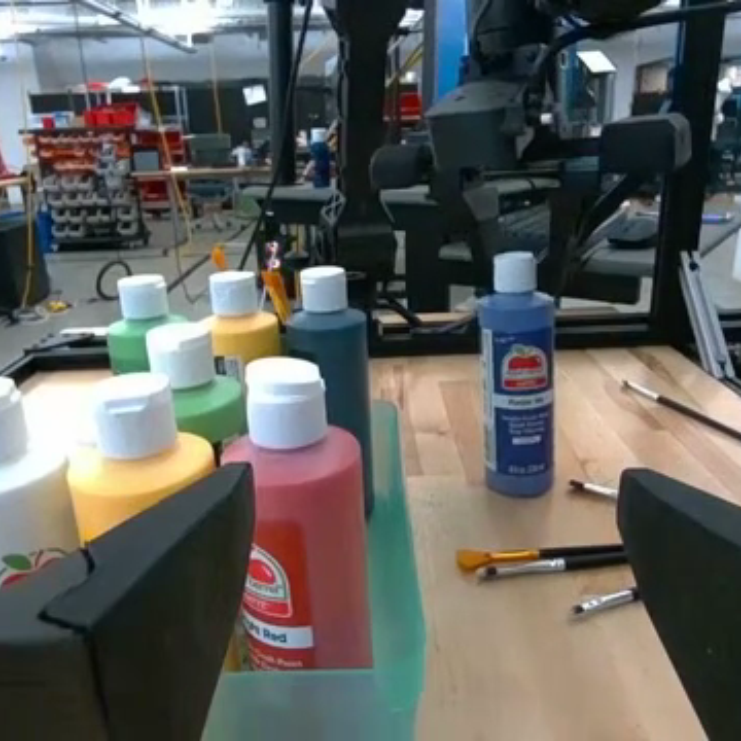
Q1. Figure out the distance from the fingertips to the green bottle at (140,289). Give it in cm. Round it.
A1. Roughly 34 cm

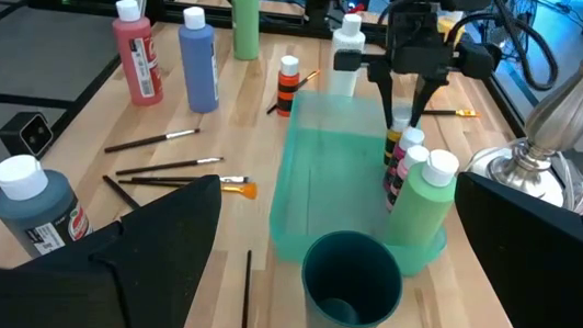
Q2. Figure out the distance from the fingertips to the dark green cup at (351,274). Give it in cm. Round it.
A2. Roughly 27 cm

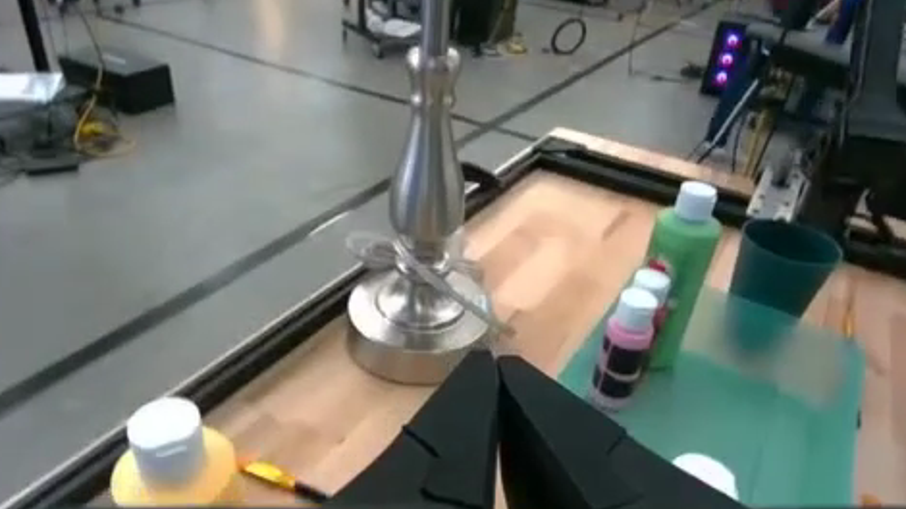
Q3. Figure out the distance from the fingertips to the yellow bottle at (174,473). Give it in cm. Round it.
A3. Roughly 18 cm

